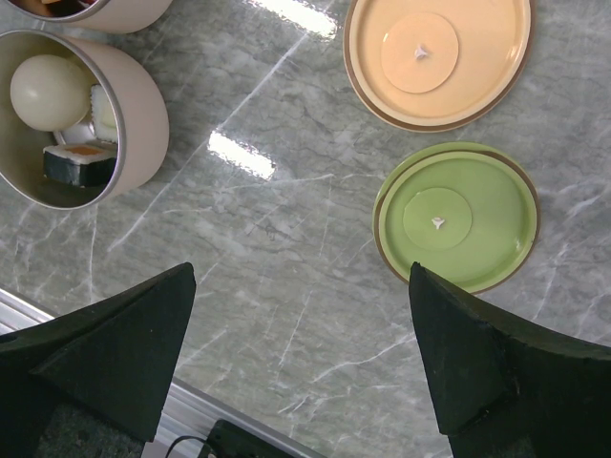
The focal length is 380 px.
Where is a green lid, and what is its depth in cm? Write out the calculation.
Location: (456, 210)
Endpoints: (377, 200), (537, 230)
Size in pixels = √((537 - 377)² + (230 - 200)²) = 163 px
Physical size ≈ 10.9 cm
Distance from the camera = focal length · physical size / size in pixels = 380 · 10.9 / 163 = 25.4 cm
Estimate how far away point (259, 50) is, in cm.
26.4
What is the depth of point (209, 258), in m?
0.329
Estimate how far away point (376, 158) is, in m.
0.272
